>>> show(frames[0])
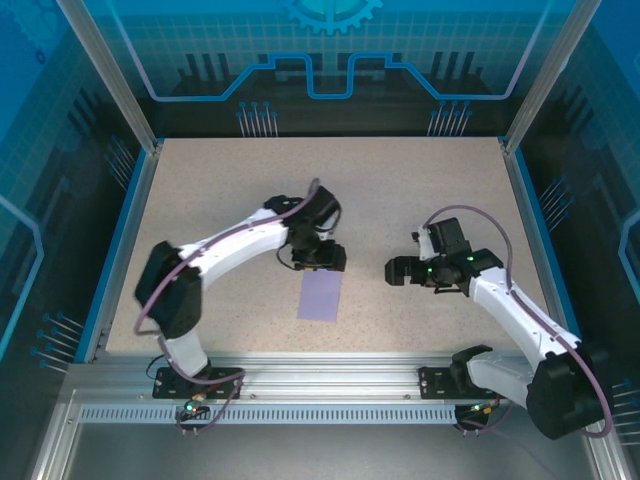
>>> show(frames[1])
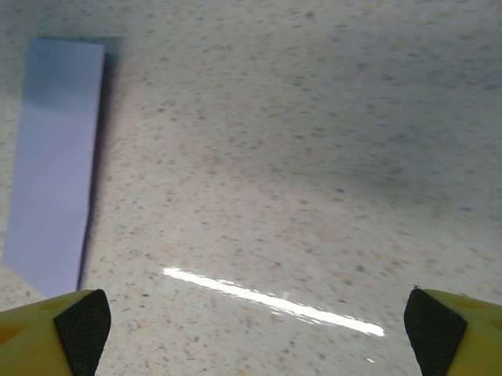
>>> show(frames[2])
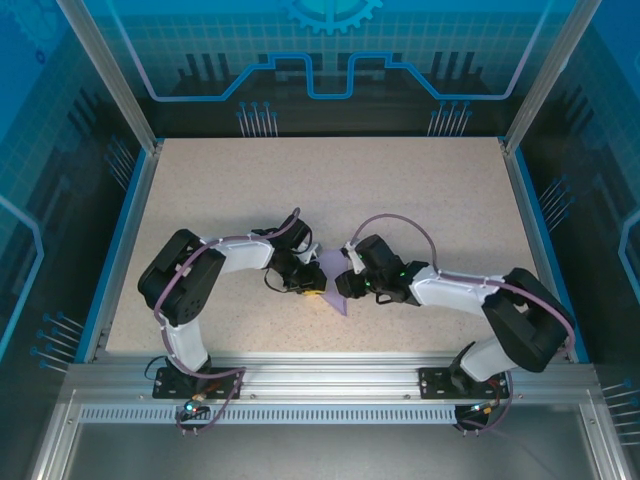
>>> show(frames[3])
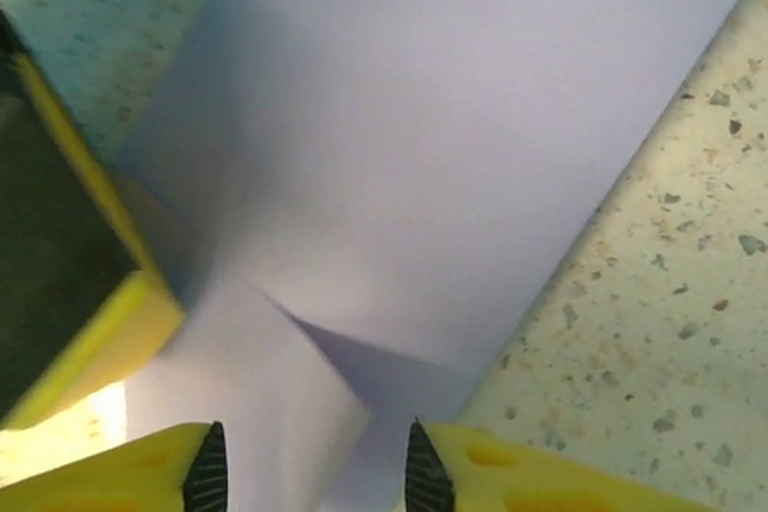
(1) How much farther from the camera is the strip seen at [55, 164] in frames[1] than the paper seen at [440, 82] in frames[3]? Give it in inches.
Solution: 4
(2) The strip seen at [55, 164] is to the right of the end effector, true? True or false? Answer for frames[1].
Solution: False
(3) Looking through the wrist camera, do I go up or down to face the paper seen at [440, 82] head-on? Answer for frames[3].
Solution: up
